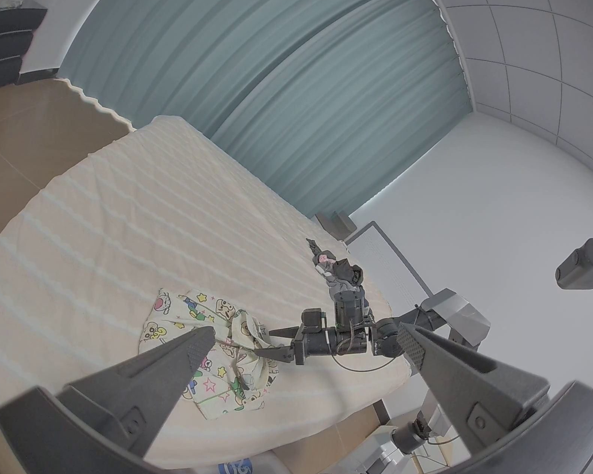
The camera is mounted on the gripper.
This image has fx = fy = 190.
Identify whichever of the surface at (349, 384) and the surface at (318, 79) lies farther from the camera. surface at (318, 79)
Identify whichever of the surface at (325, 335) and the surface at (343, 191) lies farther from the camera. surface at (343, 191)
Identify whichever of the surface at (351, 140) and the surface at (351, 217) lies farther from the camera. surface at (351, 217)
